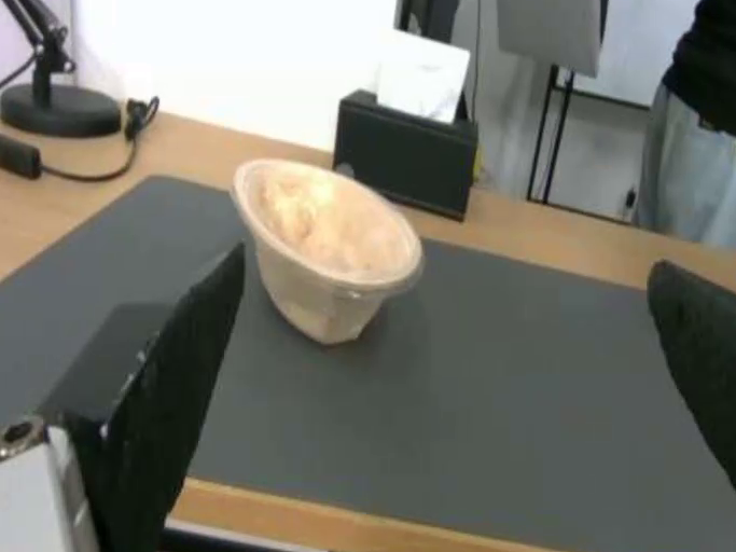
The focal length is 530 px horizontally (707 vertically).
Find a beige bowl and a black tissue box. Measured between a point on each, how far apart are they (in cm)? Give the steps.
Beige bowl: pixel (338, 248), depth ≈ 50.6 cm
Black tissue box: pixel (417, 160), depth ≈ 74.3 cm
Difference in the image plane ≈ 13.3 cm
Depth difference = 74.3 - 50.6 = 23.7 cm
Total distance = sqrt(difference in the image plane^2 + depth difference^2) = sqrt(13.3^2 + 23.7^2) = 27.2 cm
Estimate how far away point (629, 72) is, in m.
2.906
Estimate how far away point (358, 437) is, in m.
0.356
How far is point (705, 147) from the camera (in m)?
1.321
